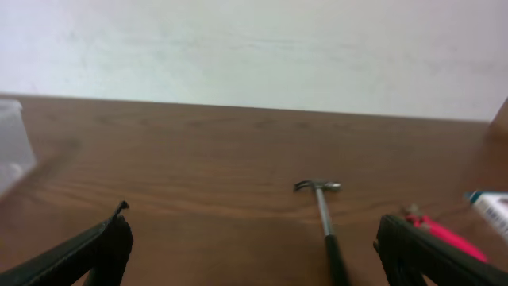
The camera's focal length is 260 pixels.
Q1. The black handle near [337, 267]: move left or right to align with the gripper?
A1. Left

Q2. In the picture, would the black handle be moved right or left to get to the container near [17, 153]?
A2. Left

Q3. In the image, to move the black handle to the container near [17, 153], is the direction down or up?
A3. Up

